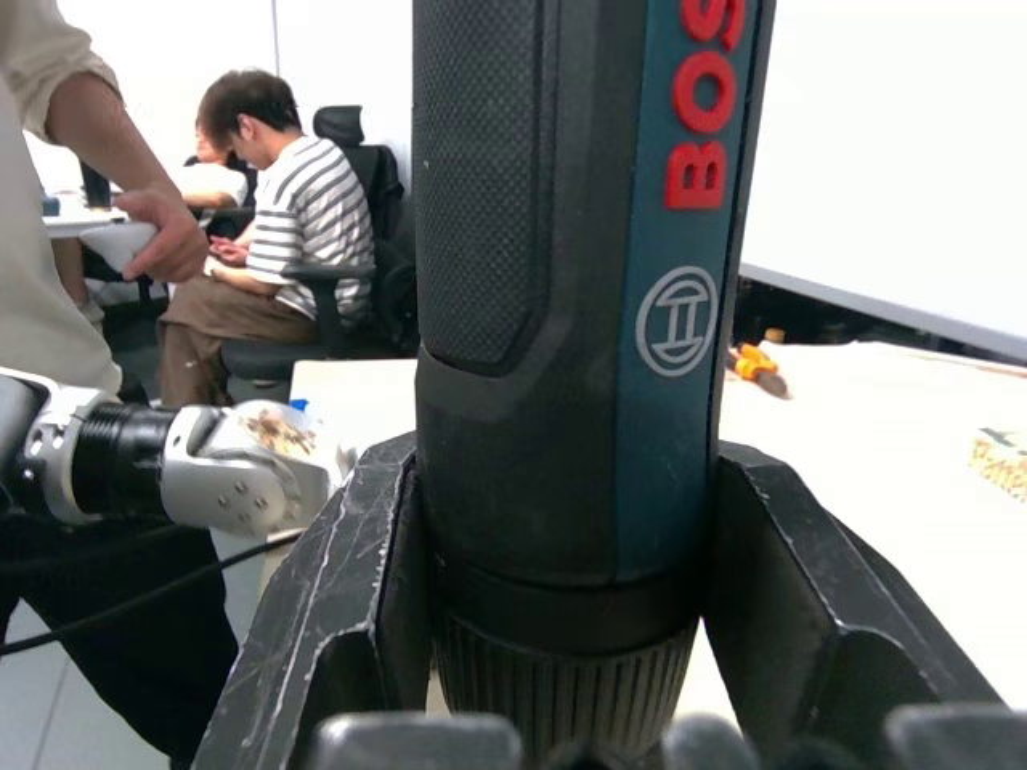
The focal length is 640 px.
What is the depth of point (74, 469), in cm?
28.0
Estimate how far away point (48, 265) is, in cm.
60.8
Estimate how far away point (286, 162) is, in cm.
159.5
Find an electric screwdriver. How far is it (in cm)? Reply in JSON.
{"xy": [586, 127], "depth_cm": 5.6}
